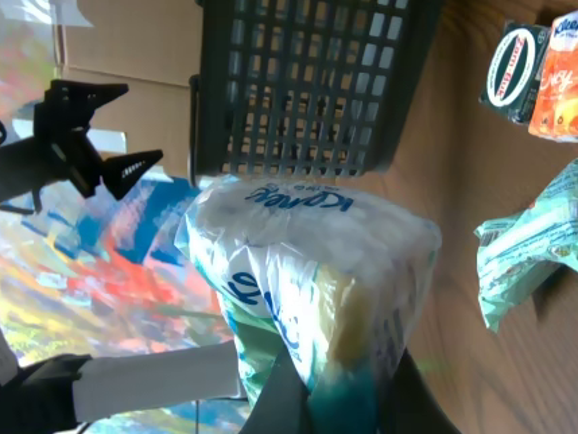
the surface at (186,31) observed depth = 34.3 inches
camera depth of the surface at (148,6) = 33.6 inches
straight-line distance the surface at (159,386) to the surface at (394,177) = 15.7 inches
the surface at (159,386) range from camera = 20.5 inches
